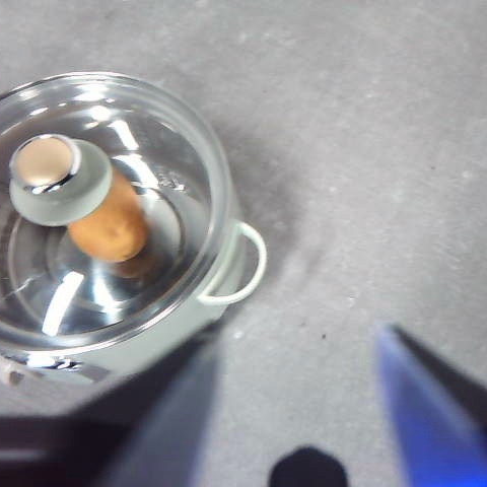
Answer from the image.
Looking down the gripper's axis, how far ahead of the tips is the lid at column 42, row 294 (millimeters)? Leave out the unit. 253
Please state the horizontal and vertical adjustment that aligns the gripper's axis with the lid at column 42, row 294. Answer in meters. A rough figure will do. left: 0.23 / down: 0.12
